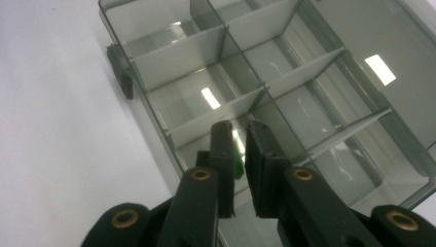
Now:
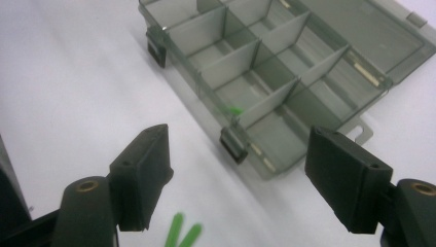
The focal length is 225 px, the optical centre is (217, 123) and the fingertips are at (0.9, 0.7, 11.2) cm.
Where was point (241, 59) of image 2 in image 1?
[235, 107]
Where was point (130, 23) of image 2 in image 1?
[96, 23]
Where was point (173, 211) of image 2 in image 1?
out of view
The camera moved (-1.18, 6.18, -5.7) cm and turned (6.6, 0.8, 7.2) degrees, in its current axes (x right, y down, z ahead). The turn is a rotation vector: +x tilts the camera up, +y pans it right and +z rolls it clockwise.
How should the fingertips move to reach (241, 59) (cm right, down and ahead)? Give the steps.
Match in image 1: (235, 107)
Lens distortion: small
Without the rotation = (235, 107) rotated by (-6.6, -0.8, -7.2) degrees = (231, 131)
Shift in y = 131 − 59 = 72 px
Pixels from centre = 131 − 123 = 8 px
Depth = (focal length × move down − pixels from centre × move ahead) ÷ shift = (225 × 6.18 − 8 × (-5.7)) ÷ 72 = (1390.5 − (-45.6)) ÷ 72 = 1436.1 ÷ 72 = 19.9 cm
Right of the camera = (x − centre x) × depth ÷ focal length = (241 − 217) × 19.9 ÷ 225 = 2.1 cm
Down from the camera = (y − centre y) × depth ÷ focal length = (59 − 123) × 19.9 ÷ 225 = -5.7 cm
From the fingertips = (right, down, depth) − fingertips = (2.1, -5.7, 19.9) − (0.9, 0.7, 11.2) = (1.2, -6.4, 8.7) cm
Between the fingers? no
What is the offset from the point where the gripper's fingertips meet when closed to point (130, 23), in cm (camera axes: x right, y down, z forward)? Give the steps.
Match in image 1: (96, 23)
Lens distortion: small
Without the rotation = (96, 23) rotated by (-6.6, -0.8, -7.2) degrees = (87, 67)
Shift in y = 67 − 23 = 44 px
Pixels from centre = 67 − 123 = -56 px
Depth = (focal length × move down − pixels from centre × move ahead) ÷ shift = (225 × 6.18 − (-56) × (-5.7)) ÷ 44 = (1390.5 − 319.2) ÷ 44 = 1071.3 ÷ 44 = 24.3 cm
Right of the camera ≈ -9.6 cm
Down from the camera ≈ -10.9 cm
From the fingertips = (right, down, depth) − fingertips = (-9.6, -10.9, 24.3) − (0.9, 0.7, 11.2) = (-10.5, -11.6, 13.1) cm
Between the fingers? no
